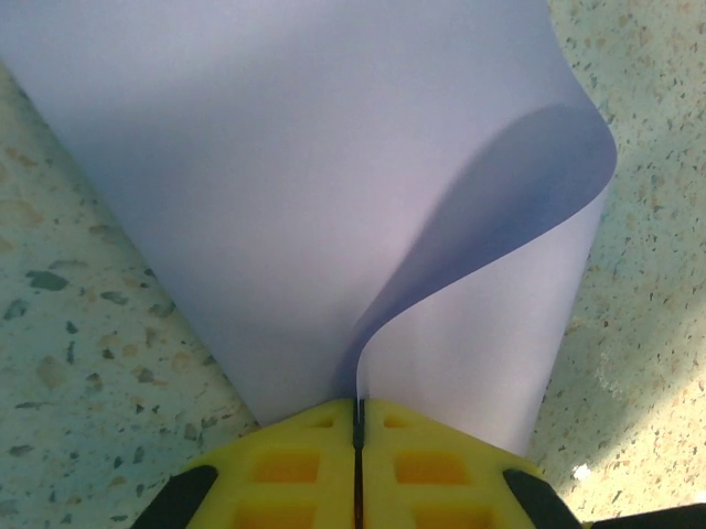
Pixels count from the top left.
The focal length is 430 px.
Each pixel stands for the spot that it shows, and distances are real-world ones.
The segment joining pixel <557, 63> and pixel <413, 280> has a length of 0.061 m.
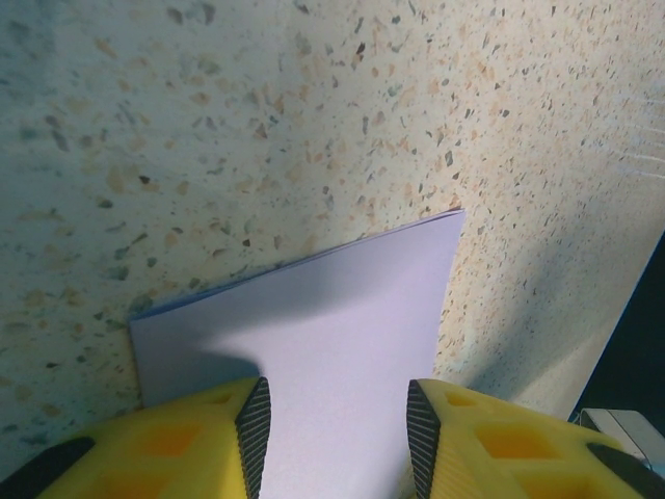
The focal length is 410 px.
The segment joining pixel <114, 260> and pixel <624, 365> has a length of 0.692 m.
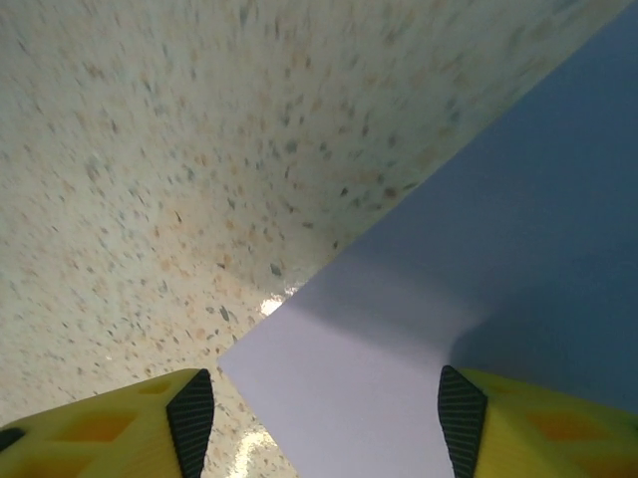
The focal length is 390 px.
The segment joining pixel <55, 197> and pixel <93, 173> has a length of 0.028 m.
